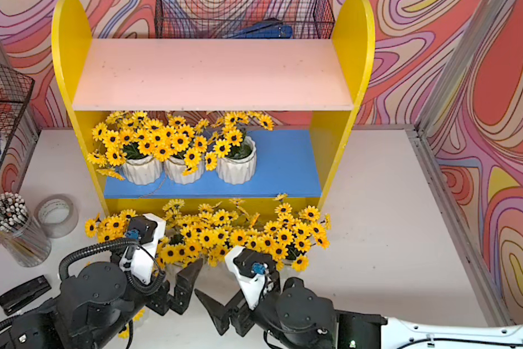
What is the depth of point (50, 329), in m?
0.491
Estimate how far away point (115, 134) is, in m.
0.795
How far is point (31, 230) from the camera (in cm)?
87.7
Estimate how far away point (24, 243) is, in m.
0.881
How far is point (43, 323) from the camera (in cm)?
49.8
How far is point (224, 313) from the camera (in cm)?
60.3
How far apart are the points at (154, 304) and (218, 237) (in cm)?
26.4
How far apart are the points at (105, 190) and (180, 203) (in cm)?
17.0
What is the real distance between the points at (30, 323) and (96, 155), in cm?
37.2
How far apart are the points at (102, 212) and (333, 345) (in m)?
0.599
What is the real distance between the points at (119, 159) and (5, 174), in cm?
49.0
